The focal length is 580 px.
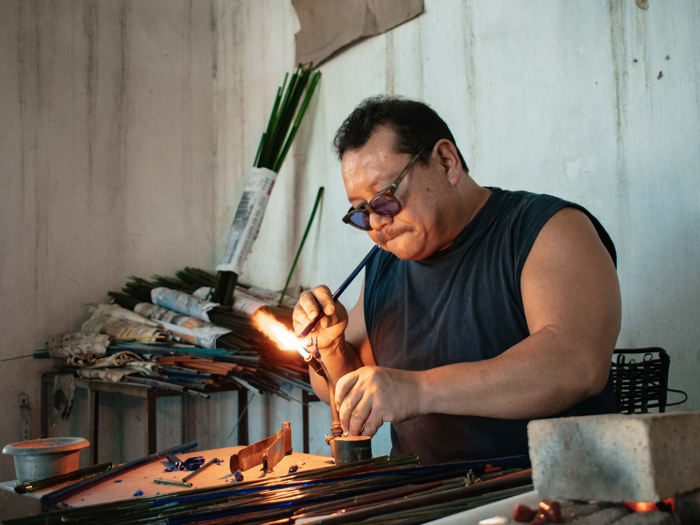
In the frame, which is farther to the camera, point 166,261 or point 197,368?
point 166,261

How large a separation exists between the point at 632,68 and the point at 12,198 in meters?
3.68

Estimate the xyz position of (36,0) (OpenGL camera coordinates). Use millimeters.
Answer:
(-2139, 1791, -4013)

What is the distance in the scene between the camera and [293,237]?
430cm

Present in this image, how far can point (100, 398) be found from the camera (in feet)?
13.6

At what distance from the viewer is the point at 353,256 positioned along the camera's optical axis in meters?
3.78

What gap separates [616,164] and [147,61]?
3.60 metres

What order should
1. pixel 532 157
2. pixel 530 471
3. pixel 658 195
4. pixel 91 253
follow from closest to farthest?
pixel 530 471, pixel 658 195, pixel 532 157, pixel 91 253

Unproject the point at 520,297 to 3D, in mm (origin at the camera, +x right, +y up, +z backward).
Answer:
(525, -107, -1782)

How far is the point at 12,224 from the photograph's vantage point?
12.5ft

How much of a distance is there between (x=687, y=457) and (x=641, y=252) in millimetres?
1764

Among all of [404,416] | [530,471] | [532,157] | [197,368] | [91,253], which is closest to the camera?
[530,471]

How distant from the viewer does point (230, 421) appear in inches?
174

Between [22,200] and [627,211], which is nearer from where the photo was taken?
[627,211]

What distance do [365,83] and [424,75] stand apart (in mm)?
525

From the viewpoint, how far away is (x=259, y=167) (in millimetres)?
3999

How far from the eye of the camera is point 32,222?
3.91 metres

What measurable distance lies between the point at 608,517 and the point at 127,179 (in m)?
4.27

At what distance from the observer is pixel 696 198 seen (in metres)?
2.20

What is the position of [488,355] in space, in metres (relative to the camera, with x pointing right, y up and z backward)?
(0.44, -0.30, -1.84)

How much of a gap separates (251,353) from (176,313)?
710 mm

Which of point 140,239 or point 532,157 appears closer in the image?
point 532,157

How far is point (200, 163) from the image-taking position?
4.81m
